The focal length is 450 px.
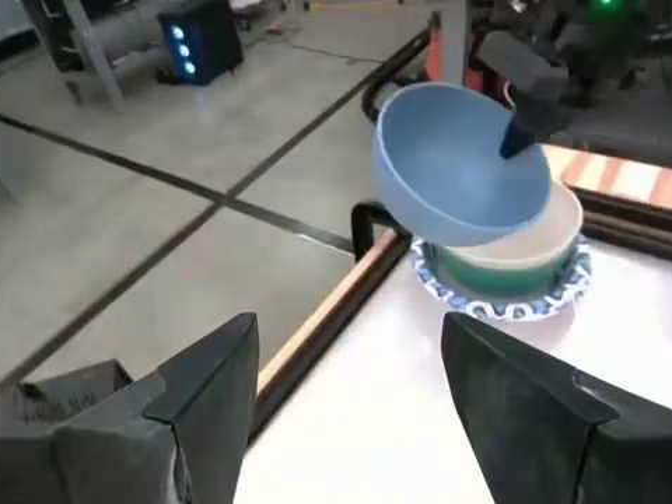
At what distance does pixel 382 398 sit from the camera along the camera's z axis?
0.467m

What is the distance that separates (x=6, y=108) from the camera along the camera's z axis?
2998 mm

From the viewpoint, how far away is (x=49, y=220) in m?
1.971

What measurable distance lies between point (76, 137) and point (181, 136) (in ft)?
2.400

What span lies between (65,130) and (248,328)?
10.222 feet

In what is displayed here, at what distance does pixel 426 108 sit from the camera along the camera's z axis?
1.319 ft

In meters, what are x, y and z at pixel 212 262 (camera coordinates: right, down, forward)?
(-0.455, 0.039, 1.636)

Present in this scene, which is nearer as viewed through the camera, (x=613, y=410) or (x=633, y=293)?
(x=613, y=410)

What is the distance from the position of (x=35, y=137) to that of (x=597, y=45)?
3126mm

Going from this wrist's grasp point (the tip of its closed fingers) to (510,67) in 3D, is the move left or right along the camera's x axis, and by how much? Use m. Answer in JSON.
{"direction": "right", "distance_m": 0.111}

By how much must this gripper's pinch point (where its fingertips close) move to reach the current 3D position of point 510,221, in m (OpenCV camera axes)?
(0.141, -0.045, 0.276)

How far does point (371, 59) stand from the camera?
271.6 centimetres

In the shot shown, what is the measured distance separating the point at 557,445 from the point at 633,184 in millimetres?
679

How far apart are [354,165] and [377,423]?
1595 millimetres

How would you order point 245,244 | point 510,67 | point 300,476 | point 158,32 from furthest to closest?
1. point 158,32
2. point 245,244
3. point 300,476
4. point 510,67

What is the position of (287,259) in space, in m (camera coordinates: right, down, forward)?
(-0.173, 0.027, 1.596)

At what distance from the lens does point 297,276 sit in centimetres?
153.5

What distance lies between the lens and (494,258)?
454 mm

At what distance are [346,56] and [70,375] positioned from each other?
8.315 ft

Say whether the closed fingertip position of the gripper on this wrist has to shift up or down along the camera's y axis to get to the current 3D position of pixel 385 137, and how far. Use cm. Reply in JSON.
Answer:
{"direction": "up", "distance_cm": 11.5}

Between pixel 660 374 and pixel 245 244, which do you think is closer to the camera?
pixel 660 374

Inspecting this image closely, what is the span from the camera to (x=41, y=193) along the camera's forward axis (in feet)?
7.061

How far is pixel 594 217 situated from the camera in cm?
59.8

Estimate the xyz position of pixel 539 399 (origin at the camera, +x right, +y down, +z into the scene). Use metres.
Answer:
(0.031, 0.022, 0.070)

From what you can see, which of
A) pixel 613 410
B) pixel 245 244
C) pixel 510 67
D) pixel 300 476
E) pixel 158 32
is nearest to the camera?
pixel 613 410

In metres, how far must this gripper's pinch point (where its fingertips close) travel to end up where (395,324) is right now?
0.430
